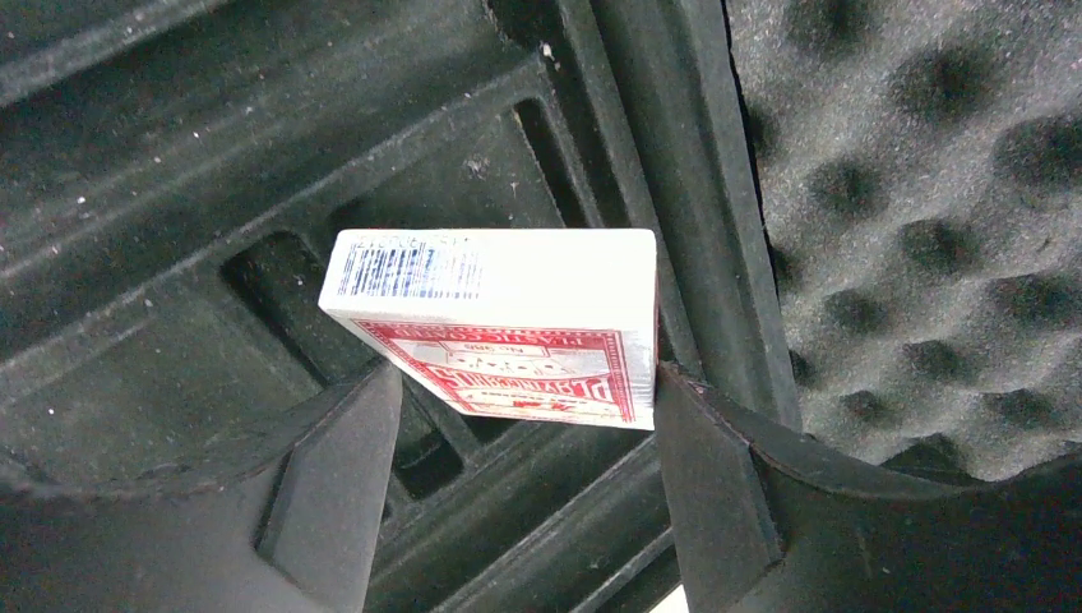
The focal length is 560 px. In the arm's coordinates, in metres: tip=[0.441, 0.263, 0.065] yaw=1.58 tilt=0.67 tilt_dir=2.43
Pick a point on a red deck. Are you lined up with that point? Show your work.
Red deck: at (493, 321)
Going straight down, the gripper lands at: (525, 373)
Error right in the picture ≈ -0.022 m
Error up in the picture ≈ 0.031 m
Picture right, in the arm's axes = (cos(yaw), sin(yaw)) = (cos(1.58), sin(1.58)) = (-0.009, 1.000)
Picture up, in the arm's axes = (-sin(yaw), cos(yaw)) = (-1.000, -0.009)
Move = error right × picture right + error up × picture up = -0.022 × (-0.009, 1.000) + 0.031 × (-1.000, -0.009) = (-0.031, -0.022) m
New position = tip + move = (0.441, 0.263) + (-0.031, -0.022) = (0.410, 0.241) m
Distance to move = √((-0.031)² + (-0.022)²) = 0.038 m
Lined up (within 0.02 m)? 0.038 ≥ 0.02, so no
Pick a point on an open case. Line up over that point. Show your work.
Open case: at (192, 153)
Going straight down, the gripper lands at: (525, 373)
Error right in the picture ≈ -0.068 m
Error up in the picture ≈ 0.058 m
Picture right, in the arm's axes = (cos(yaw), sin(yaw)) = (cos(1.58), sin(1.58)) = (-0.009, 1.000)
Picture up, in the arm's axes = (-sin(yaw), cos(yaw)) = (-1.000, -0.009)
Move = error right × picture right + error up × picture up = -0.068 × (-0.009, 1.000) + 0.058 × (-1.000, -0.009) = (-0.057, -0.069) m
New position = tip + move = (0.441, 0.263) + (-0.057, -0.069) = (0.384, 0.194) m
Distance to move = √((-0.057)² + (-0.069)²) = 0.089 m
Lined up already (within 0.02 m)? 0.089 ≥ 0.02, so no
